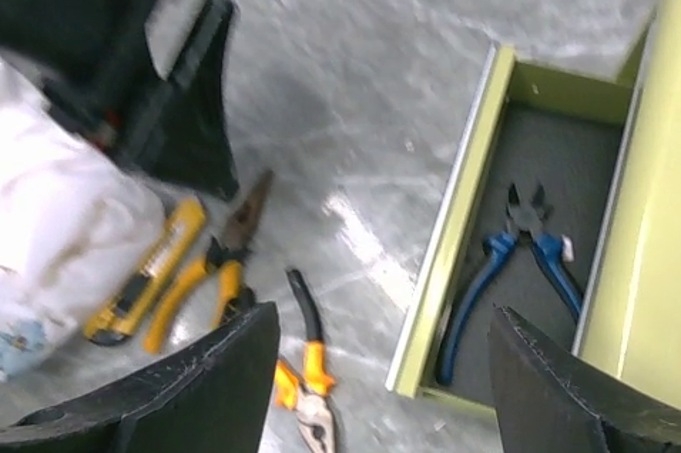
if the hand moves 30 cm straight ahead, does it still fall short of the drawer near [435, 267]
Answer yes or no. no
